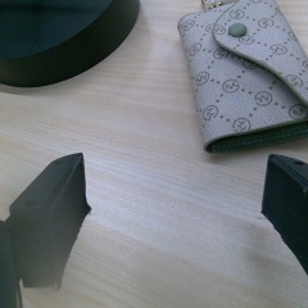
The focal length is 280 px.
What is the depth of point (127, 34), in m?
0.22
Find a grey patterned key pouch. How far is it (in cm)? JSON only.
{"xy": [255, 71], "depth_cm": 14.5}
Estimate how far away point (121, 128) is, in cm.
17.6
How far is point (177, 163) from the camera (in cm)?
15.5
